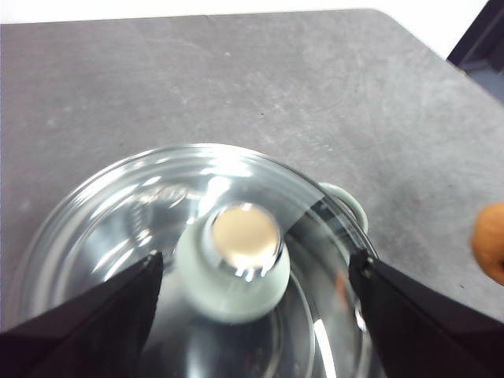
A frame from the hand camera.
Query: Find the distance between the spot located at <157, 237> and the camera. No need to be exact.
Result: 316 millimetres.
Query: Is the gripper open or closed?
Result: open
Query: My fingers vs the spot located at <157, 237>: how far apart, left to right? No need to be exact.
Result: 89 millimetres left.
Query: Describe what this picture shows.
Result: Two black gripper fingers are above a shiny round metal object on a grey tabletop, with a pale rounded thing with an orange-brown top at its middle and part of an orange object at the right edge.
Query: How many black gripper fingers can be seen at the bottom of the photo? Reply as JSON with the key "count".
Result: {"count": 2}
